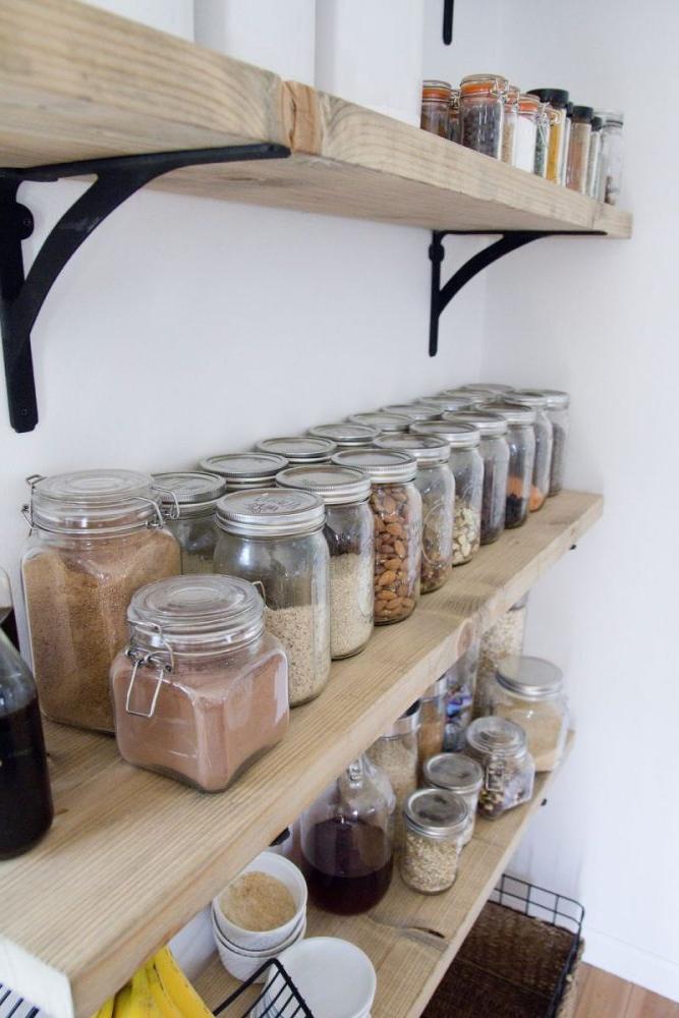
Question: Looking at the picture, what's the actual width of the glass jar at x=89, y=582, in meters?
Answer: About 0.130 m.

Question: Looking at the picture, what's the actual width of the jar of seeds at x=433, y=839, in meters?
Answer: About 0.068 m.

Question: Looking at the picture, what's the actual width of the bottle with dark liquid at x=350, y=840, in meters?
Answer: About 0.110 m.

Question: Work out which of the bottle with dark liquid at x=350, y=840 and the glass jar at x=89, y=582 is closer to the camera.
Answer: The glass jar.

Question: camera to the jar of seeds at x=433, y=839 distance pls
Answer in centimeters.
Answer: About 130.6 cm.

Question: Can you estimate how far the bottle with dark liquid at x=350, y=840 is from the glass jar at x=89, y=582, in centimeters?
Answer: About 55.7 cm.

